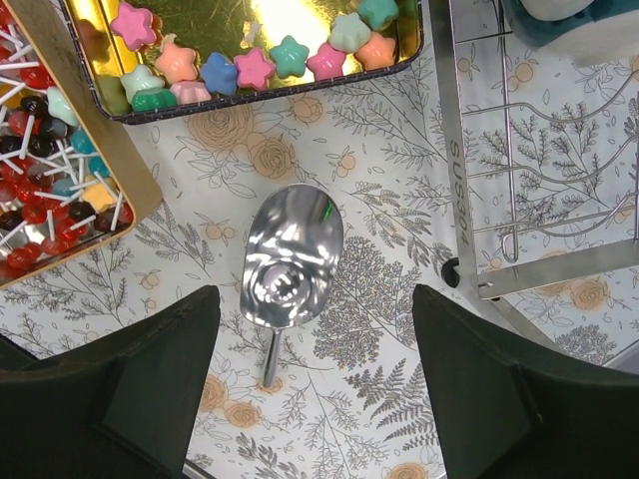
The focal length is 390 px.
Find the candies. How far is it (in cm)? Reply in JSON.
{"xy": [255, 67], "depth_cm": 22.8}
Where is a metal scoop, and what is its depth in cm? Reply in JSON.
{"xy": [292, 254], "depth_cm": 23.1}
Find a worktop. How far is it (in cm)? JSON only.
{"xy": [399, 248], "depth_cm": 29.6}
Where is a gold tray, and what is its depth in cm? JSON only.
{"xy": [250, 20], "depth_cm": 23.1}
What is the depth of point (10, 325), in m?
0.292
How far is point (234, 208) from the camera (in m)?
0.275
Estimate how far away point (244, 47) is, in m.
0.235
